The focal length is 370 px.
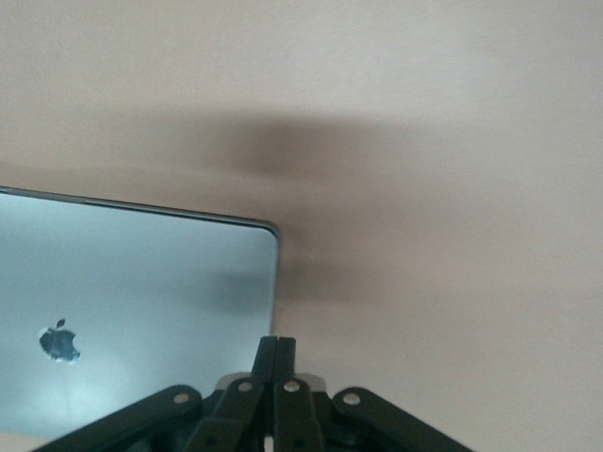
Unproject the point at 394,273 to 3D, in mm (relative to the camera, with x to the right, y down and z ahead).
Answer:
(59, 30, 239)

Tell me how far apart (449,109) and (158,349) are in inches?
9.82

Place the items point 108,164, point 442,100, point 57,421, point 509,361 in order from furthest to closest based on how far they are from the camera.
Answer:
point 57,421, point 509,361, point 108,164, point 442,100

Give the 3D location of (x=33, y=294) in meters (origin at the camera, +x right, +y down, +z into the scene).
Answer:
(-0.191, 0.047, 0.255)

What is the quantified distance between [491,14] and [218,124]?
0.159m

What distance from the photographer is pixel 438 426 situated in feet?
0.911

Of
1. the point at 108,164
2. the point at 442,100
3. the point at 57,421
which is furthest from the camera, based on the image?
the point at 57,421

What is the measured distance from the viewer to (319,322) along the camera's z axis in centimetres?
25.5

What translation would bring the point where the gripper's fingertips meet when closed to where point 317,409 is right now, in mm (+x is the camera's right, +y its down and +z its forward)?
(15, -3, -51)

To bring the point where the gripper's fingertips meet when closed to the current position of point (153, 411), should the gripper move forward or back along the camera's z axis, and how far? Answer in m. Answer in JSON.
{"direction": "back", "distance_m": 0.060}

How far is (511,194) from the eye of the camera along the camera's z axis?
0.217 metres

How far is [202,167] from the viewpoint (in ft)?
0.740

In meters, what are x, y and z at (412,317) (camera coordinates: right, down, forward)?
(0.074, 0.062, 0.249)

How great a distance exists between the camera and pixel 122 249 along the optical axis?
0.238 m

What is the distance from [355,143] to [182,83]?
0.107 m

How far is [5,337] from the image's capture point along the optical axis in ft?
0.884

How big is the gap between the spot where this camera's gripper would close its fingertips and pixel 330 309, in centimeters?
9.2

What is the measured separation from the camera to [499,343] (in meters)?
0.251

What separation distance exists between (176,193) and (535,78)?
218 mm

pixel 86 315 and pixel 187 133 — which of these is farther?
pixel 86 315

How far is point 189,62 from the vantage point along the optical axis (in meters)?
0.207

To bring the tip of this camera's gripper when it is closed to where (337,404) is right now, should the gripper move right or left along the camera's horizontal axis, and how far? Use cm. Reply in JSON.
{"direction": "right", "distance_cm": 2.1}

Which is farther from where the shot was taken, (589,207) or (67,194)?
(67,194)

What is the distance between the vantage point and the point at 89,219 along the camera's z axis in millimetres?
233

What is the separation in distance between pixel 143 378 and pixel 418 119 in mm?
263

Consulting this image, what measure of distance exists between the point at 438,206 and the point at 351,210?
5.3 cm
